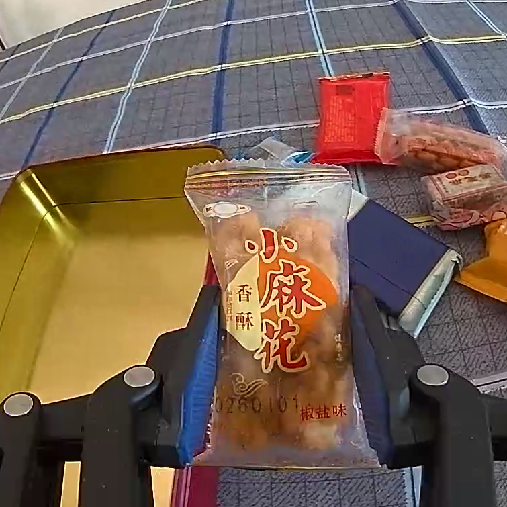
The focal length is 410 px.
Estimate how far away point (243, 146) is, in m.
0.322
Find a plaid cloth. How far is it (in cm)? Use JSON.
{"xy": [489, 46], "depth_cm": 37.8}
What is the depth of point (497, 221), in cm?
22.2
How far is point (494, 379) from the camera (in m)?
0.180
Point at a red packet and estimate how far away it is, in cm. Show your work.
Pixel: (354, 101)
Endpoints: (319, 115), (378, 119)
Span in pixels = √((378 - 319)² + (119 - 115)²) = 59 px
Physical span ≈ 4.5 cm
Depth = focal length × physical span / span in pixels = 410 × 4.5 / 59 = 31.3 cm
